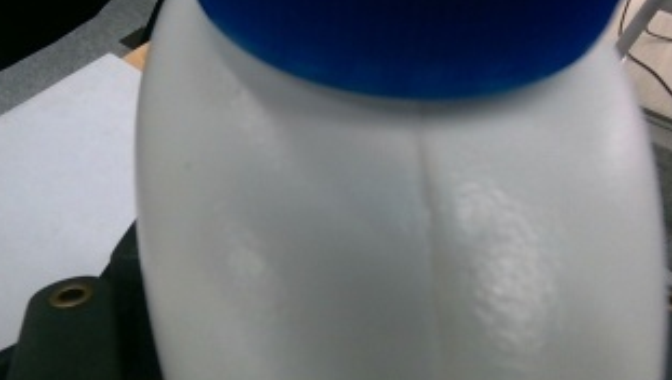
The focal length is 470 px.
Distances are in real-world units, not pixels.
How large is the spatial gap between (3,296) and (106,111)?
17.3 centimetres

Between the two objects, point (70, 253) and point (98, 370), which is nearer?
point (98, 370)

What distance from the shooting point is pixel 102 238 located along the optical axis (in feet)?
1.033

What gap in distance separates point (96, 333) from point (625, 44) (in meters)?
1.659

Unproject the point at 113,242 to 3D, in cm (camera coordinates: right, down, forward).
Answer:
(-15.5, 3.7, 31.4)

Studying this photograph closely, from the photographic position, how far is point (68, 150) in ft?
1.170

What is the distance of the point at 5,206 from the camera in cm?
32.0

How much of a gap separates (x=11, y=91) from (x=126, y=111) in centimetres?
114.4

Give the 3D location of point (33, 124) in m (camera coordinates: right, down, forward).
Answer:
(-0.254, -0.055, 0.369)

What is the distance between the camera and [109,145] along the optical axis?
365mm

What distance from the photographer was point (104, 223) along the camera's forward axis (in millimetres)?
322

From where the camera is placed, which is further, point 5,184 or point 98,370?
point 5,184

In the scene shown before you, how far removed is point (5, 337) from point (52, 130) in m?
0.174

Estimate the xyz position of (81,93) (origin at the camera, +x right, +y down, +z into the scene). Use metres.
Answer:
(-0.226, -0.085, 0.394)

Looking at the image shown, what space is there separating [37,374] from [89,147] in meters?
0.347

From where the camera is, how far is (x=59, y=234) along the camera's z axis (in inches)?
12.29

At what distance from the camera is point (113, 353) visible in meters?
0.063

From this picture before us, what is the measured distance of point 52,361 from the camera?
6.0 cm

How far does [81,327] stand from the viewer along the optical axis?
0.067 m

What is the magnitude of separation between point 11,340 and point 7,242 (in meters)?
0.072
